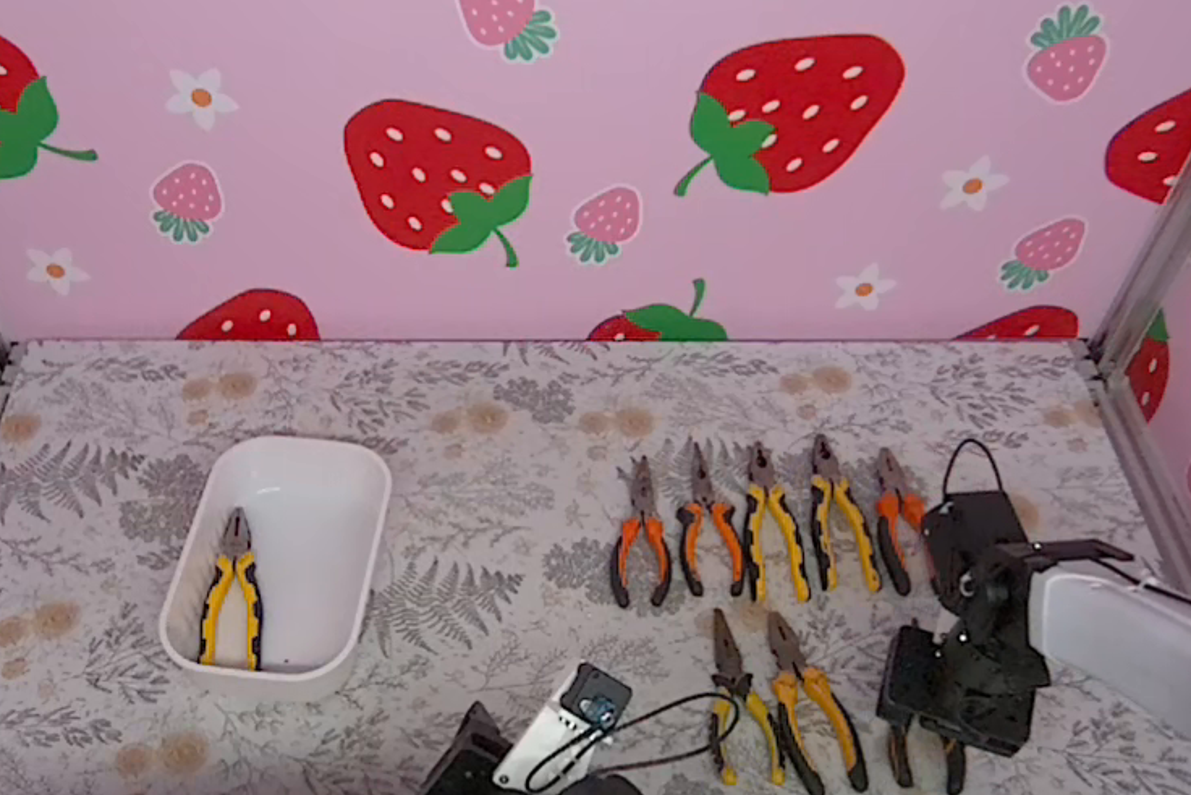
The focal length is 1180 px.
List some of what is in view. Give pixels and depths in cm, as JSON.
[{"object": "white plastic storage box", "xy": [316, 509], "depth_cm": 109.1}, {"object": "orange black pliers in box", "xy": [688, 518], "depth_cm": 108.8}, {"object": "yellow black combination pliers", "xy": [237, 562], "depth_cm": 104.8}]
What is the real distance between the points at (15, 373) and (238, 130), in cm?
37.1
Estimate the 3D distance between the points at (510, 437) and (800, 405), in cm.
29.5
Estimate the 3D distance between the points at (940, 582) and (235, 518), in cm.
60.1
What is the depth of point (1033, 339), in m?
1.268
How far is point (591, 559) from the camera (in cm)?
107.0
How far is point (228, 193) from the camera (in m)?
1.135
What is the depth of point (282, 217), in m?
1.156
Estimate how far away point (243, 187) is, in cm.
112.1
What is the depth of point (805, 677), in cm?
97.8
